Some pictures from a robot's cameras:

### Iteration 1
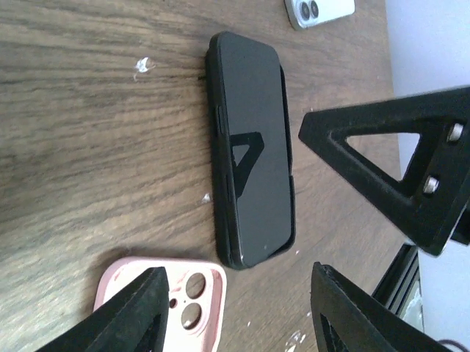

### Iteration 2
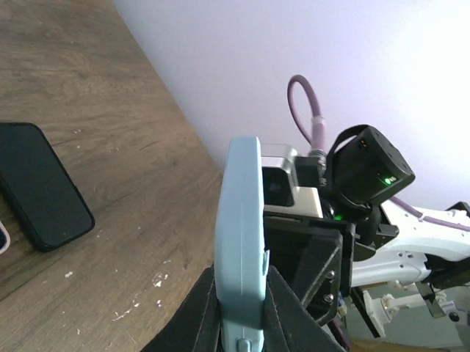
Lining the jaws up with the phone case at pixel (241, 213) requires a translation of zero centimetres to the right and three centimetres up.
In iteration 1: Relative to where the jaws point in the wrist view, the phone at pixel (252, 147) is one centimetre up.
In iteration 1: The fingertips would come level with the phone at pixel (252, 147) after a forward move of eleven centimetres.
